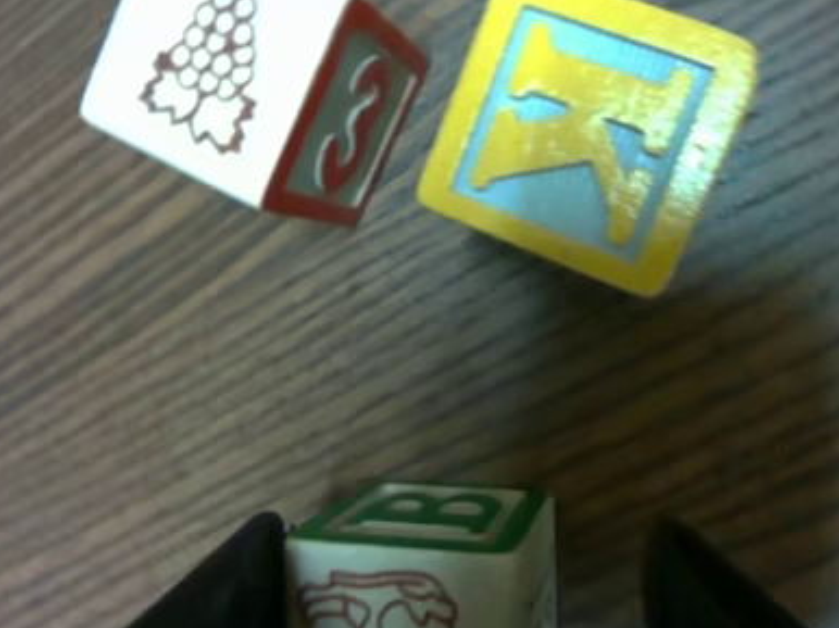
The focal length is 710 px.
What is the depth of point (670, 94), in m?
0.076
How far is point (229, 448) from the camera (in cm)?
12.2
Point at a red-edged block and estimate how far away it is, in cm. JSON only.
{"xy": [246, 66], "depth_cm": 8.8}
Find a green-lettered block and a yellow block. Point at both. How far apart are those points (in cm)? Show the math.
Green-lettered block: at (420, 557), depth: about 8.2 cm
Yellow block: at (587, 124), depth: about 7.8 cm
Difference across the image: about 5.3 cm
Depth difference = 8.2 - 7.8 = 0.4 cm
Total distance = sqrt(difference across the image^2 + depth difference^2) = sqrt(5.3^2 + 0.4^2) = 5.3 cm
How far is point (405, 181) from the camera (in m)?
0.115
